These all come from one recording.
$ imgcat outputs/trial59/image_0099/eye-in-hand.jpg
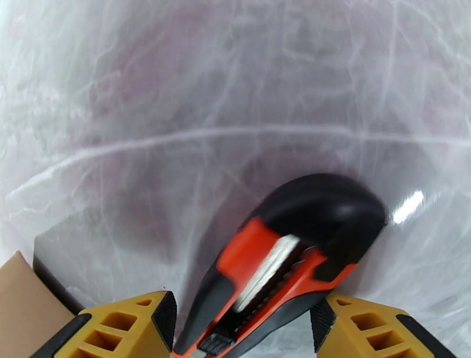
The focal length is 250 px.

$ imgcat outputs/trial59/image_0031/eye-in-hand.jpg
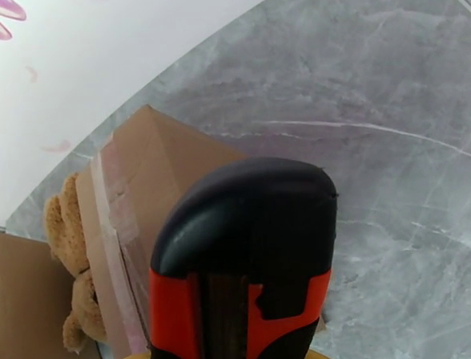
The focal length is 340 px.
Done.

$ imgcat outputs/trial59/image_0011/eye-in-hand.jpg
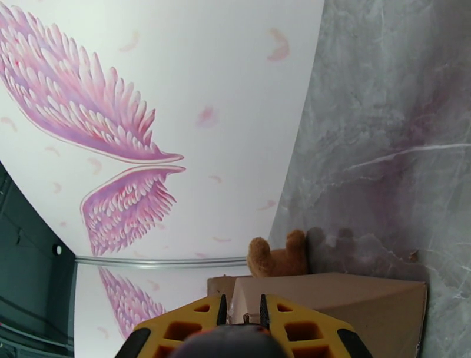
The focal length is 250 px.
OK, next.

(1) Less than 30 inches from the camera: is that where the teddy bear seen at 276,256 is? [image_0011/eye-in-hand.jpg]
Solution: Yes.
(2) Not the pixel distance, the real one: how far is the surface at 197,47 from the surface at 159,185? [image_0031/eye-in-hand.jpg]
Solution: 14.7 inches or so.
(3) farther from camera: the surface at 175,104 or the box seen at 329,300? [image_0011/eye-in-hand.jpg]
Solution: The surface at 175,104 sits farther back.
